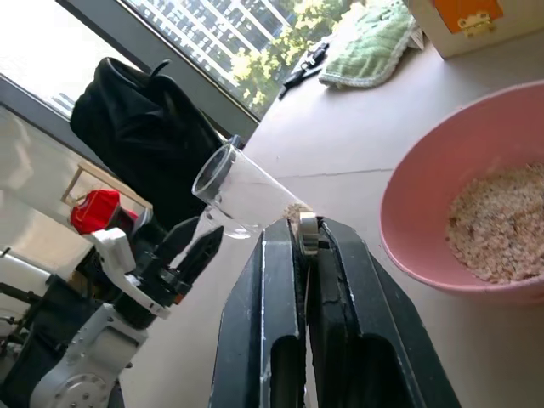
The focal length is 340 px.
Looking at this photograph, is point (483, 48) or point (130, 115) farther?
point (130, 115)

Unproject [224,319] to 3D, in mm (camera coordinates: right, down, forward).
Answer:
(-8, 21, 63)

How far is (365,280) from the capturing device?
0.067 meters

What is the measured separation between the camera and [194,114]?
88.2cm

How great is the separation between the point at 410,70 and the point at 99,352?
45.5cm

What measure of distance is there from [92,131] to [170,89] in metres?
0.240

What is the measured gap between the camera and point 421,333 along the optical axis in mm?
60

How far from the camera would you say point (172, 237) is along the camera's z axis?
1.125 ft

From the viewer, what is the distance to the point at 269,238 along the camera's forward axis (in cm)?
8.0

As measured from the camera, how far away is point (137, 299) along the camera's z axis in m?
0.325

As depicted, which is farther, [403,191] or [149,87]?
[149,87]

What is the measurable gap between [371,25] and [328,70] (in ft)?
0.276

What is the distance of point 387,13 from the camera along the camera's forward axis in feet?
1.524

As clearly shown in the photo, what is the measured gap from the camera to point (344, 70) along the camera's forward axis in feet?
1.617

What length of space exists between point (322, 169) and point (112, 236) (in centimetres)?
25.1

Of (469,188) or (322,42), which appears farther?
(322,42)

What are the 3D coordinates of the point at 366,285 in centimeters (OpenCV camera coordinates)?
(1.9, 1.5, 6.6)

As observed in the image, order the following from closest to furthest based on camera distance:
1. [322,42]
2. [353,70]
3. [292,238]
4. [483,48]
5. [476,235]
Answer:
[292,238]
[476,235]
[483,48]
[353,70]
[322,42]

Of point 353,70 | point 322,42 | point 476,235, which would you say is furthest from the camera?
point 322,42

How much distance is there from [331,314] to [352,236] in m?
0.025

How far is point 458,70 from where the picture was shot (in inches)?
12.77

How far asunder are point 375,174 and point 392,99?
0.120m

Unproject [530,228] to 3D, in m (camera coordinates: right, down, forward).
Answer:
(0.142, 0.011, 0.181)
